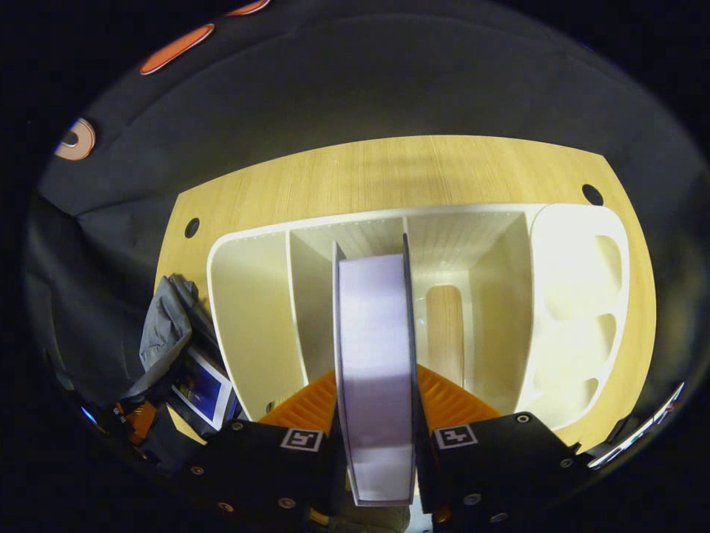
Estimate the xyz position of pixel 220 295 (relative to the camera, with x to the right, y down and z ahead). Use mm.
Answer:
(-130, 30, 197)

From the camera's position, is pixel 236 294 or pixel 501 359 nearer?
pixel 501 359

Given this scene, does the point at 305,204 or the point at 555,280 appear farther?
the point at 305,204

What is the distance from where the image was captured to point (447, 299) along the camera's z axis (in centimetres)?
28.6

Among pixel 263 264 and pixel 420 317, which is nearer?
pixel 263 264

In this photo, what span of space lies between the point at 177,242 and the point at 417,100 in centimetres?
62.2

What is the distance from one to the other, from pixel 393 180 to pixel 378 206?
6.0 cm

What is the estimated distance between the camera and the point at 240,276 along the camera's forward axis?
0.23 meters

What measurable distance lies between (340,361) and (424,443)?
0.215ft

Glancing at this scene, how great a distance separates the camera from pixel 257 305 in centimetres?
25.2

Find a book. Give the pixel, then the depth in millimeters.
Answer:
(376, 348), 116 millimeters

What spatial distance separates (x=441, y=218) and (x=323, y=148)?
0.38 m

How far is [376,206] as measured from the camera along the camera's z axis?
14.07 inches

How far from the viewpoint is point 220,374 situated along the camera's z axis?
1.027ft

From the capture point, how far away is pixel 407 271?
0.421ft

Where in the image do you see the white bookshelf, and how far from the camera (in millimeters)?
(251, 311), 243 millimeters

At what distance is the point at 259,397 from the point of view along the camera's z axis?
0.704 feet

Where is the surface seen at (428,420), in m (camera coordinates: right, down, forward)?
(0.030, 0.075, 0.077)

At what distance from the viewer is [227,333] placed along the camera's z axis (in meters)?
0.20
